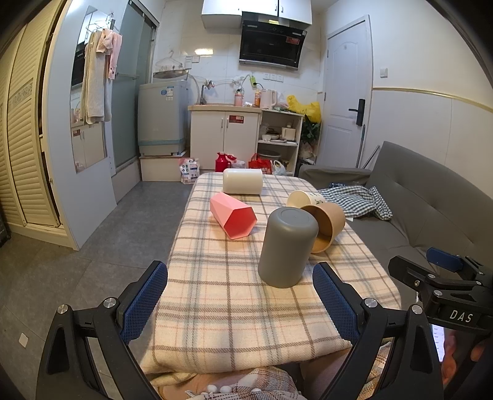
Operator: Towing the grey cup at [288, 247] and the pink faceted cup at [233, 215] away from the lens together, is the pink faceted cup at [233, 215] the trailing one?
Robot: No
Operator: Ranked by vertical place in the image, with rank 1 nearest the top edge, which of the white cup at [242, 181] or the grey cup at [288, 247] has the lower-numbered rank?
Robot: The white cup
